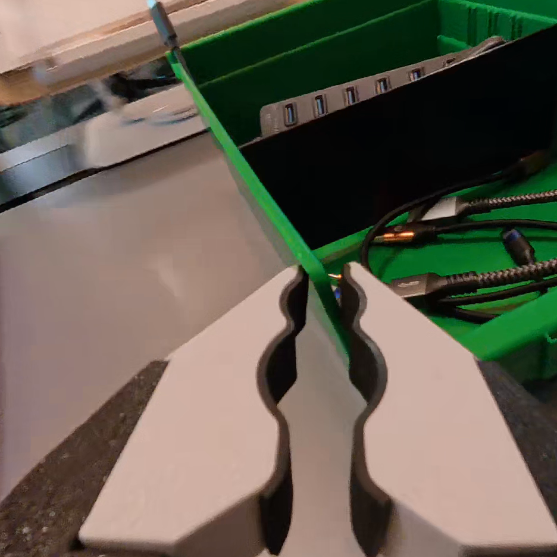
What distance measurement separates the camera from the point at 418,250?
269mm

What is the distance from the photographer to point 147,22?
40.6 centimetres

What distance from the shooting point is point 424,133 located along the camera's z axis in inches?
10.32

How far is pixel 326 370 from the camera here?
230 mm

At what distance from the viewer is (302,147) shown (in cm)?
24.8

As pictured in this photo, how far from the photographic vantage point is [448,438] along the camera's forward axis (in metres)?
0.07

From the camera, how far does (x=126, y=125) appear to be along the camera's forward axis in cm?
57.4

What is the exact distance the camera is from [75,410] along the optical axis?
26.0 centimetres
